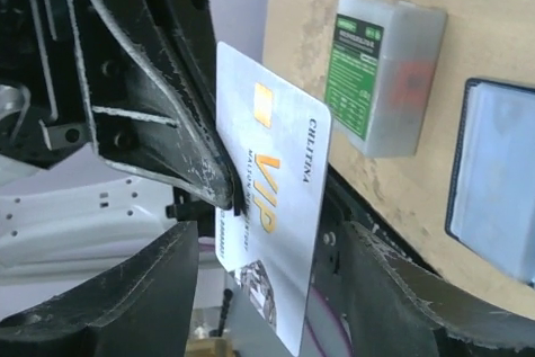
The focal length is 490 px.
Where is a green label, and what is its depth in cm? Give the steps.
Pixel: (357, 35)
Edge pixels: (343, 124), (360, 21)
Apparent span = sqrt((360 - 343)**2 + (124 - 21)**2) = 104 px
True span ~ 7.8 cm
Depth = focal length * true span / apparent span = 490 * 7.8 / 104 = 36.8 cm
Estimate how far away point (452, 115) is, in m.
0.320
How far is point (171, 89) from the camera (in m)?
0.162
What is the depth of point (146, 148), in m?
0.192
